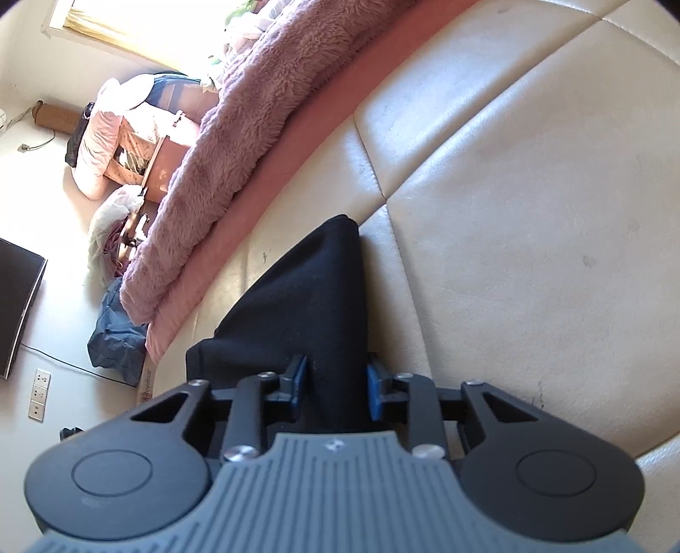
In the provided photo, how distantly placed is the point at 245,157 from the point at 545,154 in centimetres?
36.7

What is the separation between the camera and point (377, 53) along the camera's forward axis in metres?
0.27

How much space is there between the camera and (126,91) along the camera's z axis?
138.5 cm

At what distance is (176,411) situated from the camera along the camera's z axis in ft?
0.24

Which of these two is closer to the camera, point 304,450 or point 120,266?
point 304,450

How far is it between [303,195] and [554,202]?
0.23 m

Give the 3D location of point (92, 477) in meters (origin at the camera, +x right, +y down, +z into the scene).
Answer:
(-0.046, 0.037, 0.039)

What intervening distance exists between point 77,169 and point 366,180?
7.208ft

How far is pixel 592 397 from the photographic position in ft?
0.24

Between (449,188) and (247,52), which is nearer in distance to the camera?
(449,188)

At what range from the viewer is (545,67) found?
113 millimetres

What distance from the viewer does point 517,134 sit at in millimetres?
124

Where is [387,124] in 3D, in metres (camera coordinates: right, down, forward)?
(0.040, -0.123, 0.220)

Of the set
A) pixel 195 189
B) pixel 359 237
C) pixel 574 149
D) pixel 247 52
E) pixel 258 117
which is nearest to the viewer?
pixel 574 149

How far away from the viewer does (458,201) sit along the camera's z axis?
0.477 ft

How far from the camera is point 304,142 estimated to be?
0.34 m

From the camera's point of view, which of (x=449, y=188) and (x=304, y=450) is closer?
(x=304, y=450)

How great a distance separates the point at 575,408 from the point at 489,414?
43mm

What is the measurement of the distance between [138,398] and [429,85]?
1.53 meters

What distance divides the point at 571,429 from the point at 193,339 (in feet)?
1.68

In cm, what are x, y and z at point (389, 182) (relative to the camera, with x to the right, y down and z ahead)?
(3.5, -6.6, 19.5)

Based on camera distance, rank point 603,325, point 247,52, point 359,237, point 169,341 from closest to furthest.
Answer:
1. point 603,325
2. point 359,237
3. point 169,341
4. point 247,52

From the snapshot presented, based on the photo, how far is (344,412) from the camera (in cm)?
11.8
